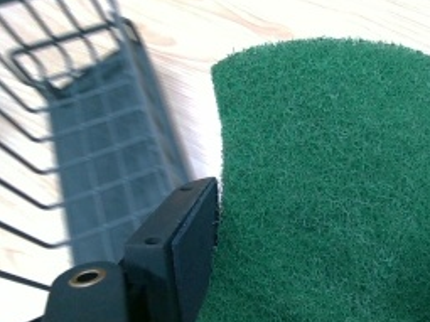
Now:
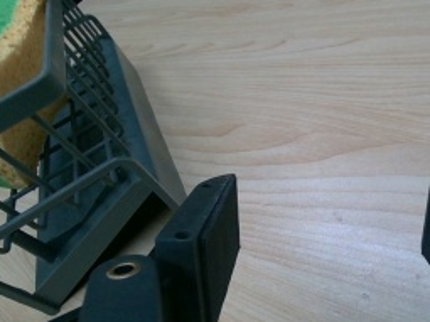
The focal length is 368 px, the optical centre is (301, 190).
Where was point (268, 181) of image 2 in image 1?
hidden
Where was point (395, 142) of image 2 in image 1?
hidden
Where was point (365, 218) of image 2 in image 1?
out of view
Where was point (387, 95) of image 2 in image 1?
hidden
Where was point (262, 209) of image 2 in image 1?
hidden
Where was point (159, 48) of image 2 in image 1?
[183, 49]
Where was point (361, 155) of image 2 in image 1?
hidden
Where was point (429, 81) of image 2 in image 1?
out of view
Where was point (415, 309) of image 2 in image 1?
out of view
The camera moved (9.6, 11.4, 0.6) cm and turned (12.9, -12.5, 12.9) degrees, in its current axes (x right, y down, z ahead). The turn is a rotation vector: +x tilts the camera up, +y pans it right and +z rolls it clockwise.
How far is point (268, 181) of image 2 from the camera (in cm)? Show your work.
Same point in image 1: hidden, so can't triangulate
Depth ≈ 21.0 cm
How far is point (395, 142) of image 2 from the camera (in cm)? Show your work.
Same point in image 1: hidden, so can't triangulate
Depth ≈ 19.8 cm
